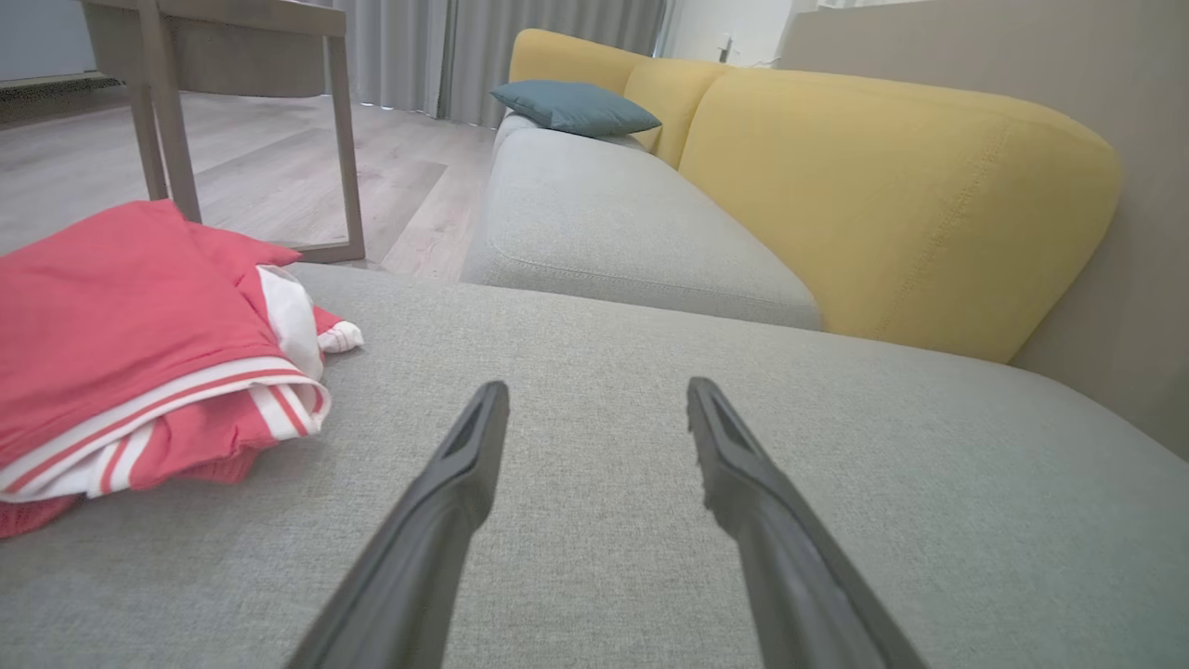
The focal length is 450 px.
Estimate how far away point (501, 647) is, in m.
0.178
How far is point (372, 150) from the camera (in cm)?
219.6
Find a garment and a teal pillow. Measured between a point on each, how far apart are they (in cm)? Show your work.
Garment: at (120, 353), depth: about 19.0 cm
Teal pillow: at (570, 107), depth: about 155.7 cm
Gap across the image: about 86.4 cm
Depth gap = 155.7 - 19.0 = 136.7 cm
Straight-line distance = sqrt(gap across the image^2 + depth gap^2) = sqrt(86.4^2 + 136.7^2) = 161.7 cm
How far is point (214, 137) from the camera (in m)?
1.839
